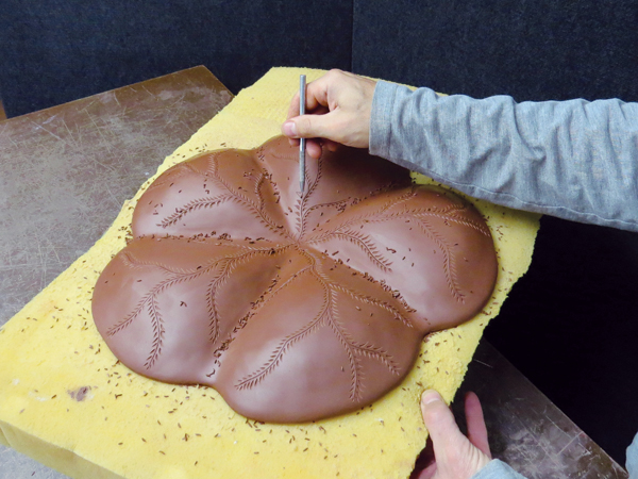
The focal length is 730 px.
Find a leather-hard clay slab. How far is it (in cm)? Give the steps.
Pixel: (290, 278)
Opposite edges: (93, 300), (494, 259)
Size in the image = √((494 − 93)² + (300 − 259)²) = 403 px
Actual size ≈ 40.2 cm
Depth = focal length × actual size ÷ size in the image = 730 × 40.2 ÷ 403 = 72.8 cm
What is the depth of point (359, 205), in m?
0.790
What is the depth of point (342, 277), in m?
0.724
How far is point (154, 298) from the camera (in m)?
0.689
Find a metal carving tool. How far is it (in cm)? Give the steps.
Pixel: (302, 139)
Opposite edges: (302, 75), (302, 195)
Size in the image = 195 − 75 = 120 px
Actual size ≈ 12.8 cm
Depth = focal length × actual size ÷ size in the image = 730 × 12.8 ÷ 120 = 77.9 cm
